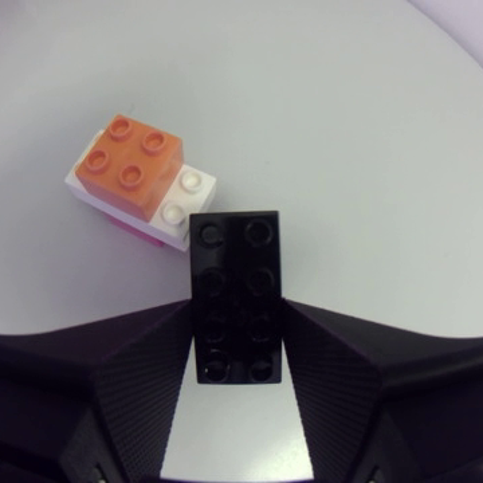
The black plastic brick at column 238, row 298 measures 2.9 cm across.
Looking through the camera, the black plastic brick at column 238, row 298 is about 9.7 cm away.
